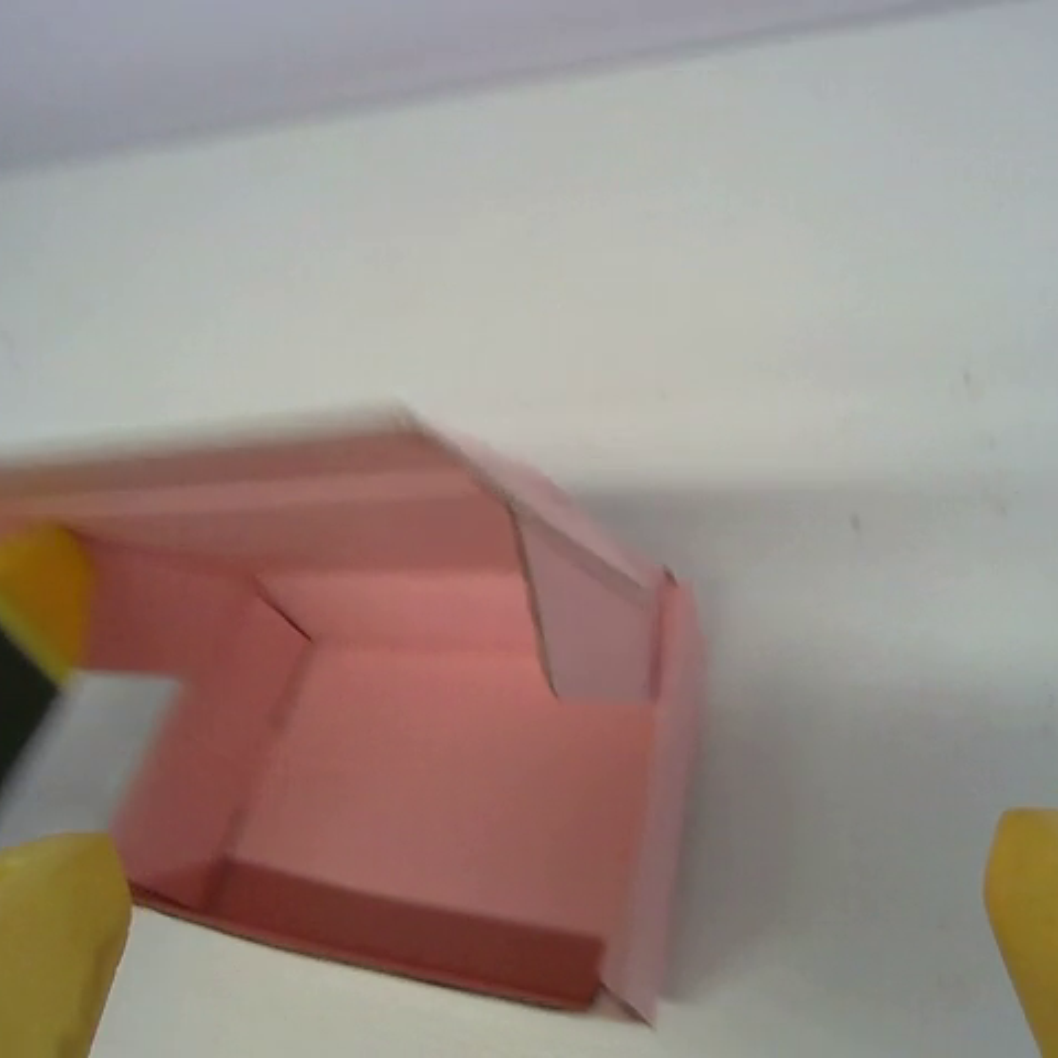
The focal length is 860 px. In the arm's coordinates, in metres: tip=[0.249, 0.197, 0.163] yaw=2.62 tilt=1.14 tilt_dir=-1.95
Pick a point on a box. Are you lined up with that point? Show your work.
Box: at (444, 794)
Going straight down, the gripper lands at: (723, 1039)
Error right in the picture ≈ -0.076 m
Error up in the picture ≈ 0.068 m
Picture right, in the arm's axes = (cos(yaw), sin(yaw)) = (cos(2.62), sin(2.62)) = (-0.867, 0.498)
Picture up, in the arm's axes = (-sin(yaw), cos(yaw)) = (-0.498, -0.867)
Move = error right * picture right + error up * picture up = -0.076 * (-0.867, 0.498) + 0.068 * (-0.498, -0.867) = (0.032, -0.097) m
Goal = tip + move = (0.249, 0.197) + (0.032, -0.097) = (0.281, 0.100) m
Distance to move = sqrt(0.032^2 + (-0.097)^2) = 0.102 m
Lined up (within 0.02 m)? 0.102 >= 0.02, so no
